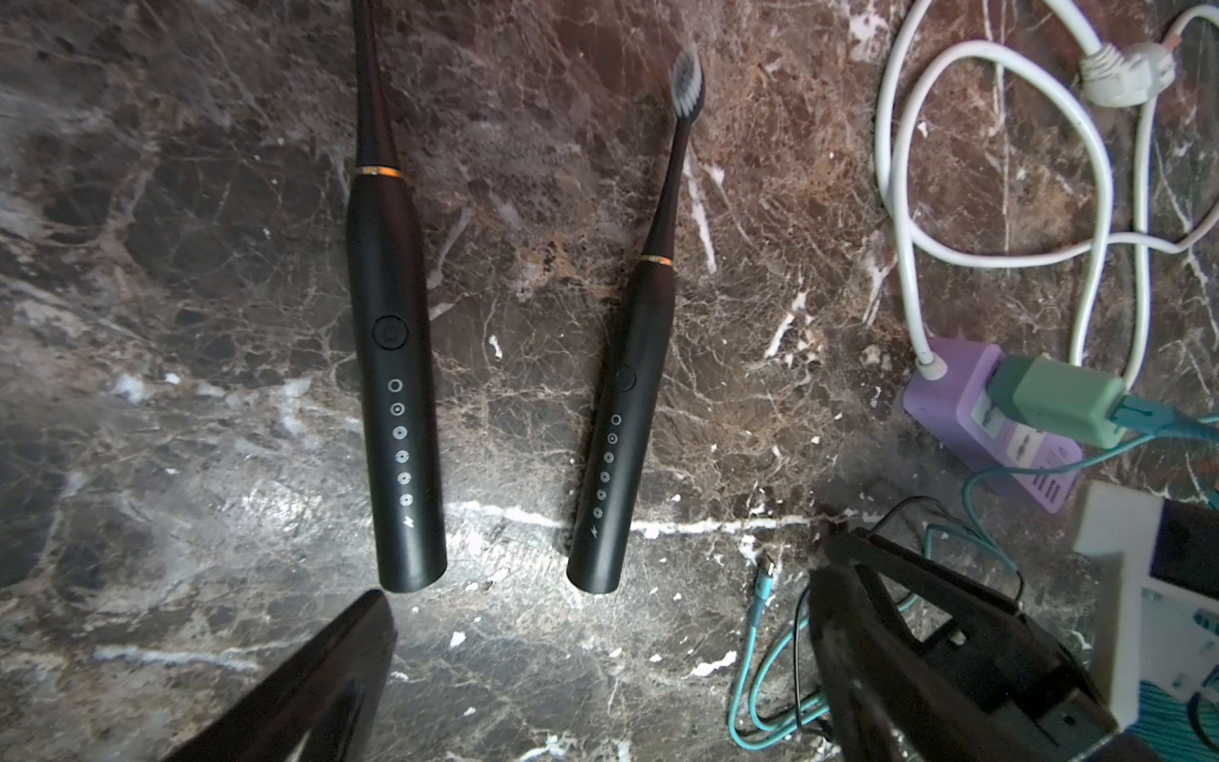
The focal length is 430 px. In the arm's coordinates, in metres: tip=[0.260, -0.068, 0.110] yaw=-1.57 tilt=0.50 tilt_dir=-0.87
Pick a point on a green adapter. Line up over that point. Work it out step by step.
Green adapter: pixel (1056, 399)
Spot straight below the gripper: (510, 461)
Offset right in the image ≈ 0.268 m
Offset up in the image ≈ 0.017 m
Image right, in the arm's axes = (cos(yaw), sin(yaw)) = (cos(-1.57), sin(-1.57)) = (0.001, -1.000)
Image up, in the arm's axes = (-sin(yaw), cos(yaw)) = (1.000, 0.001)
Move = offset right · image right + offset up · image up = 0.268 · (0.001, -1.000) + 0.017 · (1.000, 0.001) = (0.017, -0.268) m
Target = tip + move = (0.260, -0.068) + (0.017, -0.268) = (0.277, -0.336) m
Distance to move = √(0.017² + (-0.268)²) = 0.269 m
Already lined up (within 0.02 m)? 0.269 ≥ 0.02, so no
